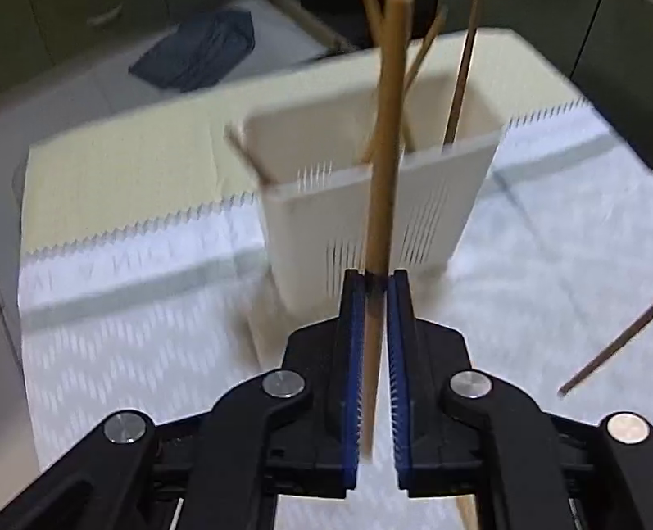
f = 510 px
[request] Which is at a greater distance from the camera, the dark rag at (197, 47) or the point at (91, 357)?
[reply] the dark rag at (197, 47)
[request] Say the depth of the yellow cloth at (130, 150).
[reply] 0.46 m
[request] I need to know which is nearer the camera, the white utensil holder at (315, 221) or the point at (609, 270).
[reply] the white utensil holder at (315, 221)
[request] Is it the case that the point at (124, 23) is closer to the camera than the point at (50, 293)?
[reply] no
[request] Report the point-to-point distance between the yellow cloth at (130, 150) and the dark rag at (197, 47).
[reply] 1.39 m
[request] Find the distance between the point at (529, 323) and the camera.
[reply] 0.37 m
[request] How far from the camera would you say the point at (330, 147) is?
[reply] 0.30 m
